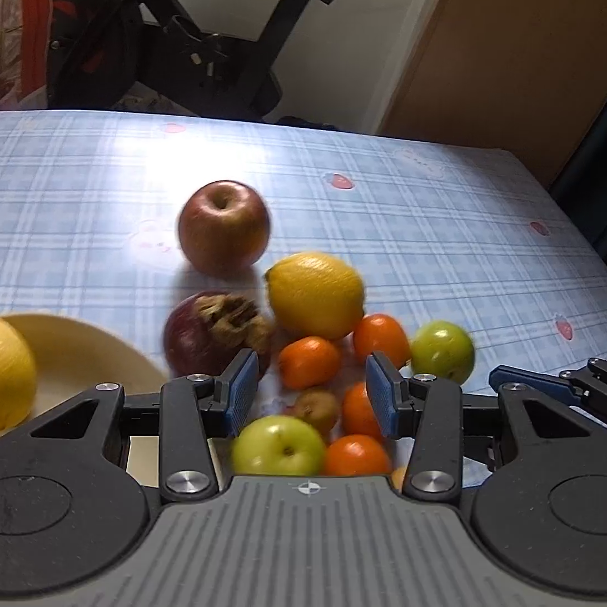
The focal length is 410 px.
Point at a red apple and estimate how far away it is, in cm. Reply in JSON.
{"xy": [223, 226], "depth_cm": 24.4}
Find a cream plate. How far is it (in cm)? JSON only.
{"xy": [96, 351], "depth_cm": 19.9}
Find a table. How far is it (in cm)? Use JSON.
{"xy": [429, 240], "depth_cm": 37.5}
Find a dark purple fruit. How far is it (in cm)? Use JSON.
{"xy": [207, 339], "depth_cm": 19.5}
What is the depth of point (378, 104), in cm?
98.6
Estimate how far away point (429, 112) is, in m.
0.593
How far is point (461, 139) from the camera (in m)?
0.610
